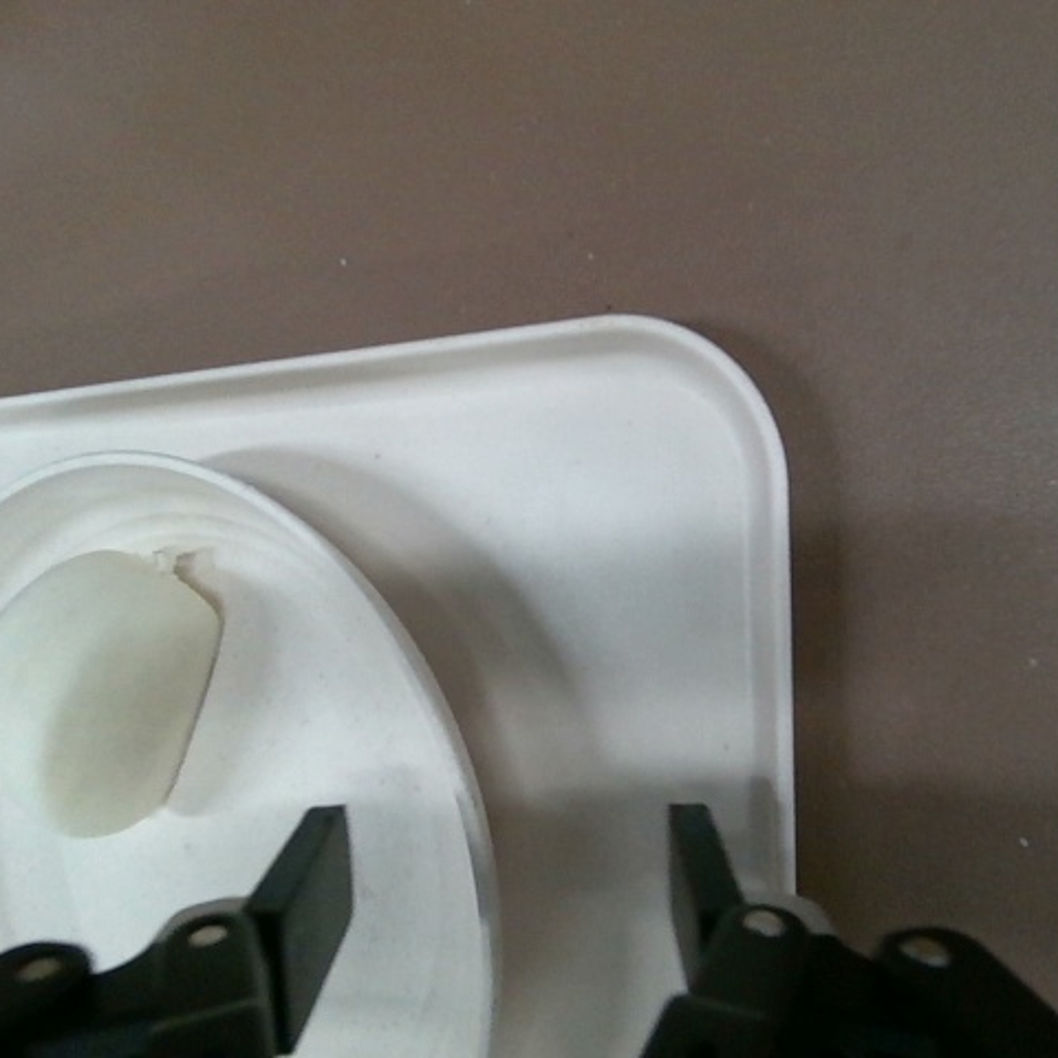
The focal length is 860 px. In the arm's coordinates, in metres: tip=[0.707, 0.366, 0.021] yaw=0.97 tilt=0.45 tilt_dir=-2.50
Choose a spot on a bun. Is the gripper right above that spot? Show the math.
Bun: pixel (93, 686)
Spot straight below the gripper: (541, 819)
Gap right in the picture ≈ -0.088 m
Gap up in the picture ≈ 0.029 m
Picture right, in the arm's axes = (cos(yaw), sin(yaw)) = (cos(0.97), sin(0.97)) = (0.565, 0.825)
Picture up, in the arm's axes = (-sin(yaw), cos(yaw)) = (-0.825, 0.565)
Move = gap right × picture right + gap up × picture up = -0.088 × (0.565, 0.825) + 0.029 × (-0.825, 0.565) = (-0.074, -0.056) m
Target = tip + move = (0.707, 0.366) + (-0.074, -0.056) = (0.633, 0.310) m
Distance to move = √((-0.074)² + (-0.056)²) = 0.093 m
Lined up (within 0.02 m)? 0.093 ≥ 0.02, so no
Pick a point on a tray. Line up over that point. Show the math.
Tray: pixel (624, 574)
Spot straight below the gripper: (541, 819)
Gap right in the picture ≈ 0.020 m
Gap up in the picture ≈ 0.051 m
Picture right, in the arm's axes = (cos(yaw), sin(yaw)) = (cos(0.97), sin(0.97)) = (0.565, 0.825)
Picture up, in the arm's axes = (-sin(yaw), cos(yaw)) = (-0.825, 0.565)
Move = gap right × picture right + gap up × picture up = 0.020 × (0.565, 0.825) + 0.051 × (-0.825, 0.565) = (-0.031, 0.045) m
Target = tip + move = (0.707, 0.366) + (-0.031, 0.045) = (0.676, 0.411) m
Distance to move = √((-0.031)² + 0.045²) = 0.055 m
Already lined up (within 0.02 m)? 0.055 ≥ 0.02, so no
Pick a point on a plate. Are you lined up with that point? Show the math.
Plate: pixel (162, 884)
Spot straight below the gripper: (541, 819)
Gap right in the picture ≈ -0.110 m
Gap up in the picture ≈ -0.029 m
Picture right, in the arm's axes = (cos(yaw), sin(yaw)) = (cos(0.97), sin(0.97)) = (0.565, 0.825)
Picture up, in the arm's axes = (-sin(yaw), cos(yaw)) = (-0.825, 0.565)
Move = gap right × picture right + gap up × picture up = -0.110 × (0.565, 0.825) + (-0.029) × (-0.825, 0.565) = (-0.038, -0.107) m
Target = tip + move = (0.707, 0.366) + (-0.038, -0.107) = (0.669, 0.259) m
Distance to move = √((-0.038)² + (-0.107)²) = 0.114 m
Lined up (within 0.02 m)? 0.114 ≥ 0.02, so no
